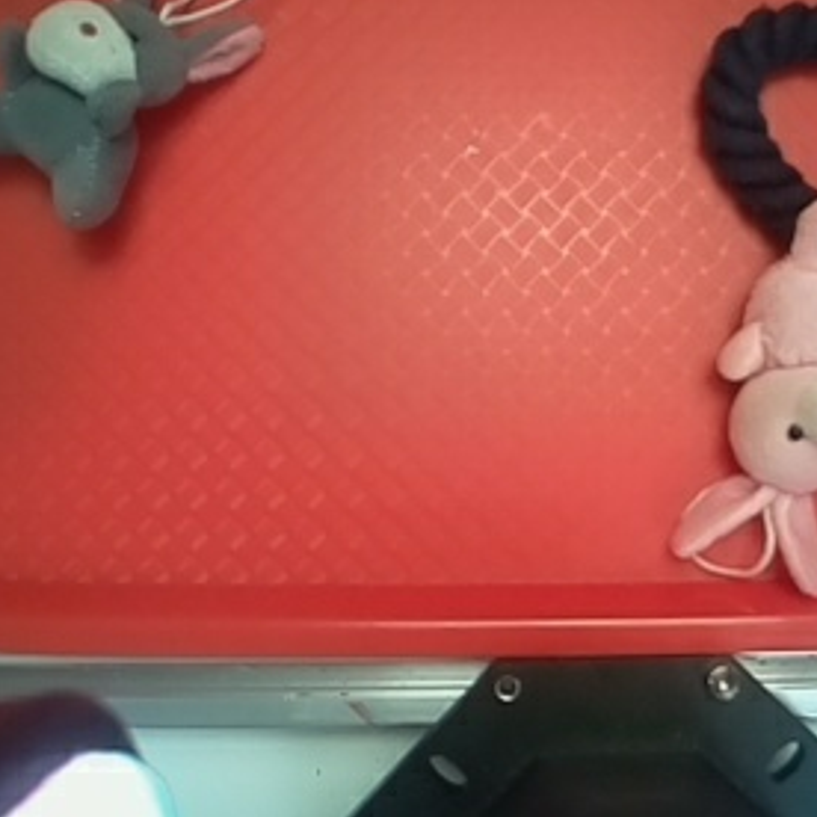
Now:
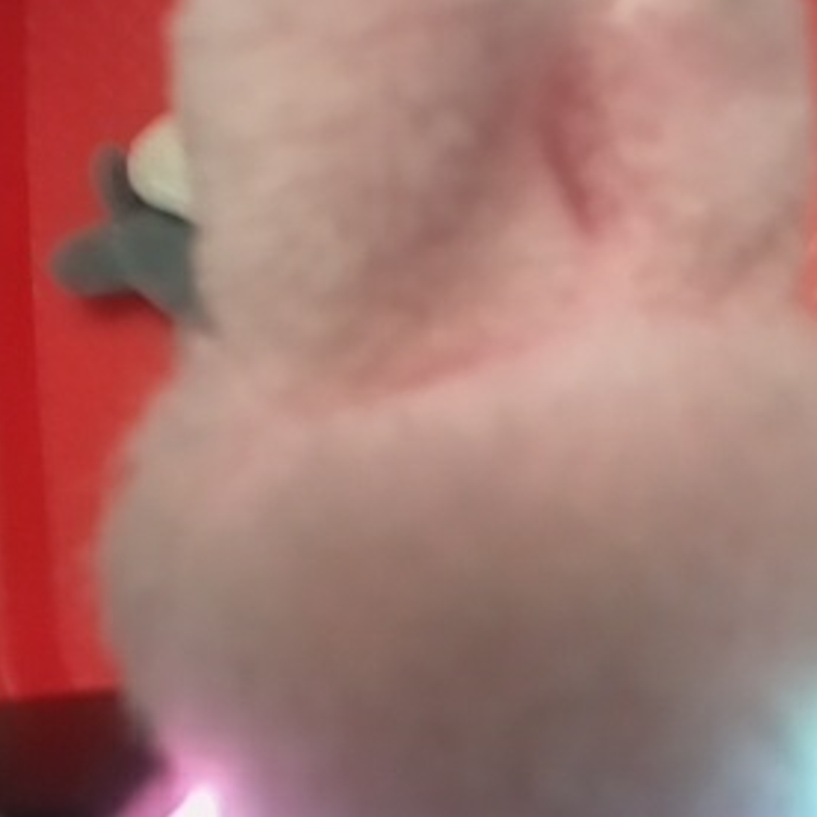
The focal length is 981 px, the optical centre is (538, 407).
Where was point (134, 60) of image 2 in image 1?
out of view
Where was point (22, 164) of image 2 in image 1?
out of view
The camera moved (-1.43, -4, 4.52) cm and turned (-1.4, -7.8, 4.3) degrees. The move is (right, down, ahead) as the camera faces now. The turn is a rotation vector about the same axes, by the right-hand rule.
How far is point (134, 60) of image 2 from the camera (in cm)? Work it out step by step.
Same point in image 1: out of view, so can't triangulate
Depth by eye: about 26.5 cm
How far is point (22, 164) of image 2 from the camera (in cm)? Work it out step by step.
Same point in image 1: out of view, so can't triangulate
Depth by eye: about 26.7 cm
